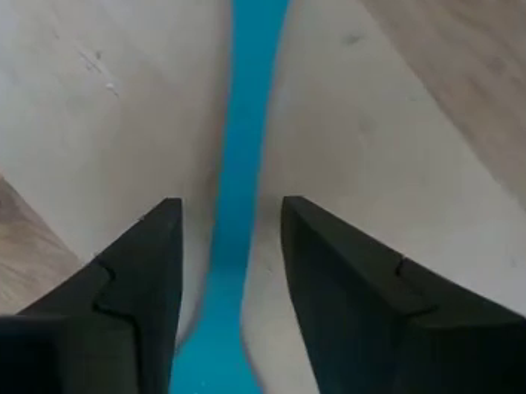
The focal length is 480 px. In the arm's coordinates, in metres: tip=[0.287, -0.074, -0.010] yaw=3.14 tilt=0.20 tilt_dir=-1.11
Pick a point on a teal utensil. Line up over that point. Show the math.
Teal utensil: at (266, 40)
Where the gripper would land: (239, 215)
Error right in the picture ≈ 0.006 m
Error up in the picture ≈ 0.040 m
Picture right, in the arm's axes = (cos(yaw), sin(yaw)) = (cos(3.14), sin(3.14)) = (-1.000, 0.002)
Picture up, in the arm's axes = (-sin(yaw), cos(yaw)) = (-0.002, -1.000)
Move = error right × picture right + error up × picture up = 0.006 × (-1.000, 0.002) + 0.040 × (-0.002, -1.000) = (-0.006, -0.040) m
New position = tip + move = (0.287, -0.074) + (-0.006, -0.040) = (0.281, -0.114) m
Distance to move = √((-0.006)² + (-0.040)²) = 0.040 m
Lined up to begin with (within 0.02 m)? 0.040 ≥ 0.02, so no
